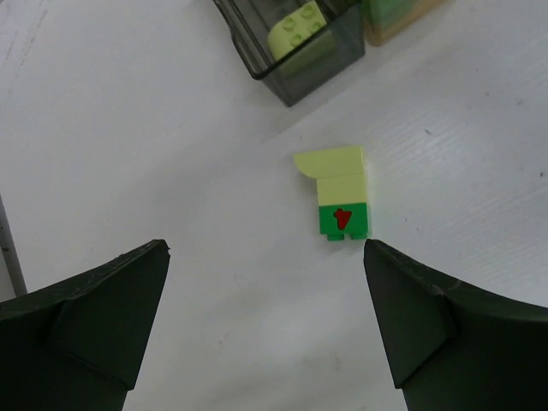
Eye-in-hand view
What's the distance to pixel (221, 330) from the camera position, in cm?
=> 27.7 cm.
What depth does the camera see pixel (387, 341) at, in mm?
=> 122 mm.
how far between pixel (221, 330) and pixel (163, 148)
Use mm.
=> 173 mm.
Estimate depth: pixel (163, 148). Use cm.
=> 31.3 cm.
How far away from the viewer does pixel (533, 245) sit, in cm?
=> 20.8 cm.
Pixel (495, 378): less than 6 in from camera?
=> Yes.
